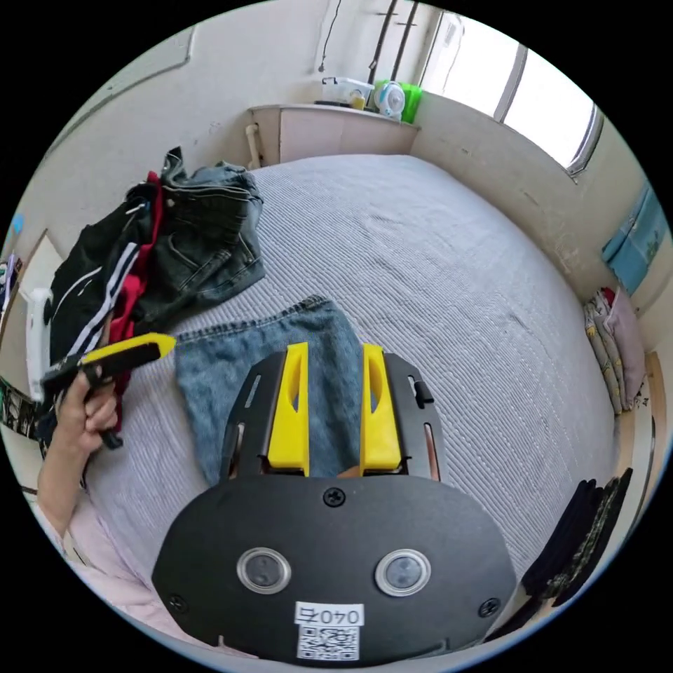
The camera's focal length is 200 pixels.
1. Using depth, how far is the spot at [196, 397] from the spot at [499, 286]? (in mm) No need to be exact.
~618 mm
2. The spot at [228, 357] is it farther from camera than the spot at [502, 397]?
no
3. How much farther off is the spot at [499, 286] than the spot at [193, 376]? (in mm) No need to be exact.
~178 mm
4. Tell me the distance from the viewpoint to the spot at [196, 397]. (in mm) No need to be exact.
~186 mm
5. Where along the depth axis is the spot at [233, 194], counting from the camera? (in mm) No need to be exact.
~195 mm
